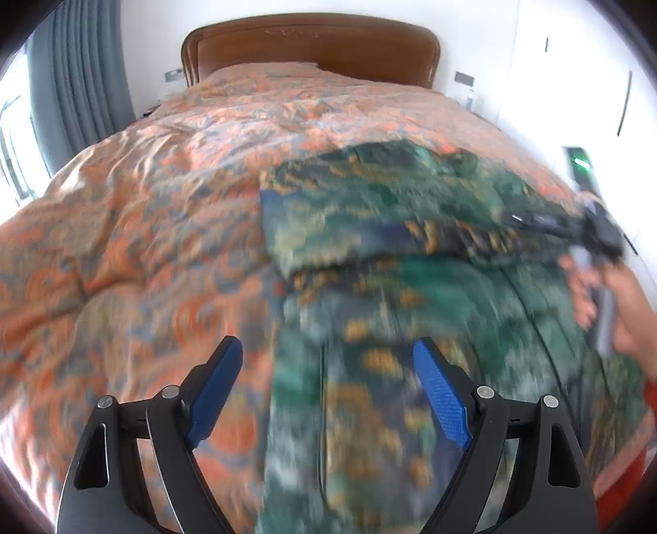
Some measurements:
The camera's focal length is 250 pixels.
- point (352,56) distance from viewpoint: 1.19 metres.
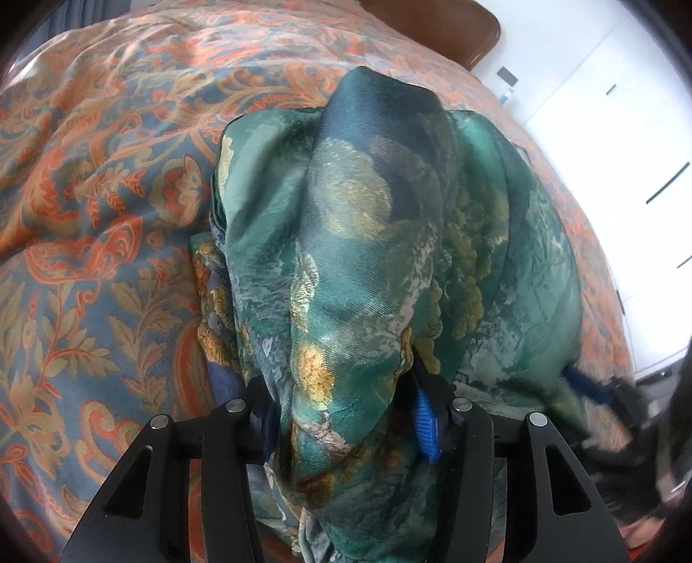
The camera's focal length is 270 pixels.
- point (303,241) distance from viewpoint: 0.07 metres.
